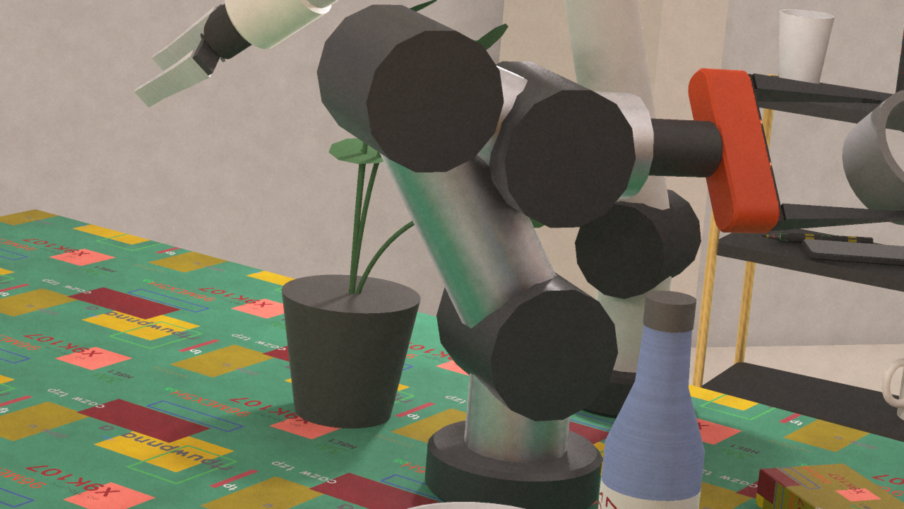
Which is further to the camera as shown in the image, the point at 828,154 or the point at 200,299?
the point at 828,154

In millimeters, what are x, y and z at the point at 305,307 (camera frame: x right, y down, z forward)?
(-113, 41, 1730)

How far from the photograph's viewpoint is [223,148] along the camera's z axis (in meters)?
4.560

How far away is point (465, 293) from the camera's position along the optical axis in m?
1.578

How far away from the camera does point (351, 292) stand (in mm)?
1769

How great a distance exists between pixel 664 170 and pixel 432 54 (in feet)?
0.708

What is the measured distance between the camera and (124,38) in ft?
14.565

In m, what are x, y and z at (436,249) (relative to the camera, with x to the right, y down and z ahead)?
(-0.011, -0.004, 1.567)

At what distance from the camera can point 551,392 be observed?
1.585m

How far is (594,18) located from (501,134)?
30.4 centimetres

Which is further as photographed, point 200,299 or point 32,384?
point 200,299

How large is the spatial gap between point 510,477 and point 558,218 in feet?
0.624

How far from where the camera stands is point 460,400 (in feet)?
6.069

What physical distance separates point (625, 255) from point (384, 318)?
8.37 inches

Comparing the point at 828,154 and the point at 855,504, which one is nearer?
the point at 855,504

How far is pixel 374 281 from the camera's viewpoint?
1813mm

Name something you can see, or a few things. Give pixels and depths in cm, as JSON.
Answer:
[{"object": "bottle", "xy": [657, 418], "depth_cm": 132.4}]

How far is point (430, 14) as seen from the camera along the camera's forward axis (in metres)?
4.619
